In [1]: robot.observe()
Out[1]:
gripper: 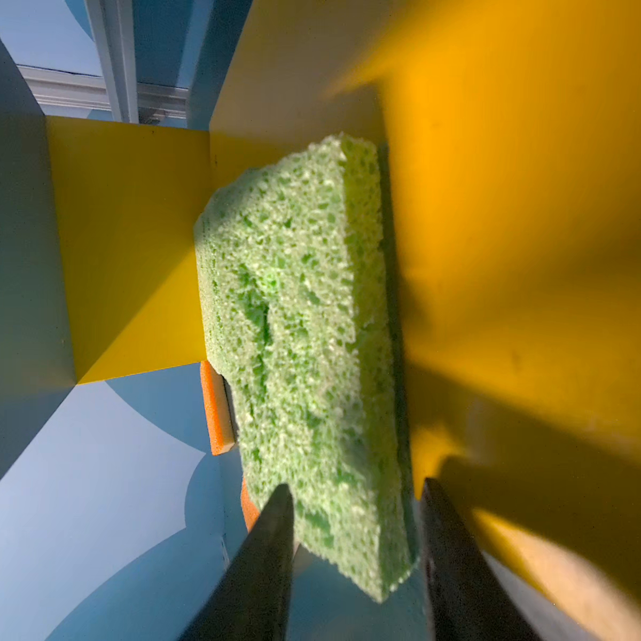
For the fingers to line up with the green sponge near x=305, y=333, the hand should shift 12 mm left.
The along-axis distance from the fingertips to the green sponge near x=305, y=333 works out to 32 mm.
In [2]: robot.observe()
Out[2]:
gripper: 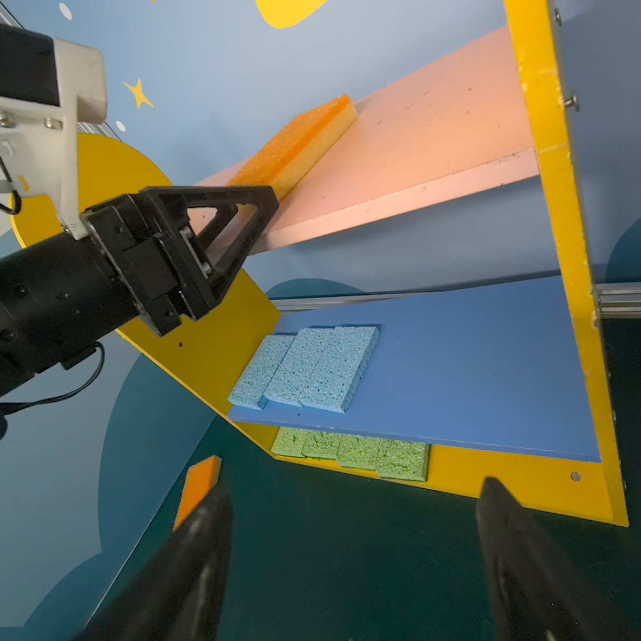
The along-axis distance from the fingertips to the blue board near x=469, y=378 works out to 250 mm.
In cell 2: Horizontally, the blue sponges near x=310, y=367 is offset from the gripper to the left.
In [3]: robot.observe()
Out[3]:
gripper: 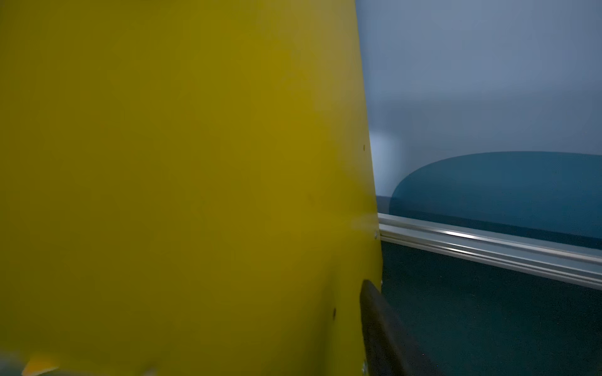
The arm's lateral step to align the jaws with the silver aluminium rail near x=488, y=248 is 236 mm right.
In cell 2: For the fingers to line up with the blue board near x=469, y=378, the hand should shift 136 mm right.
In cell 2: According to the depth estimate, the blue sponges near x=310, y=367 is 518 mm from the camera.
